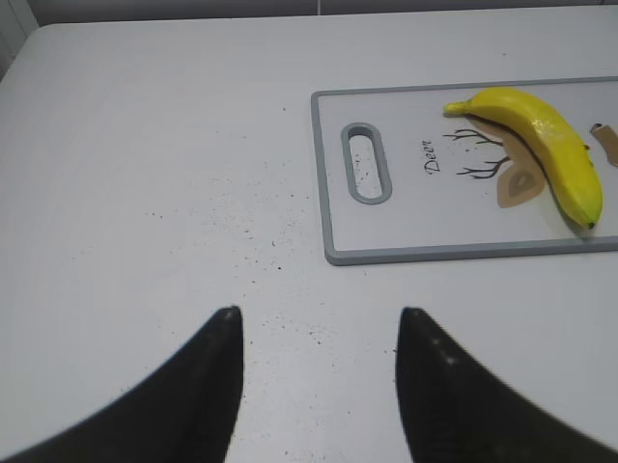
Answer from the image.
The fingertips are 21 cm off the table.
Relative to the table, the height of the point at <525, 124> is 3 cm.
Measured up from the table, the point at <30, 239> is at 0 cm.
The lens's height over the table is 33 cm.
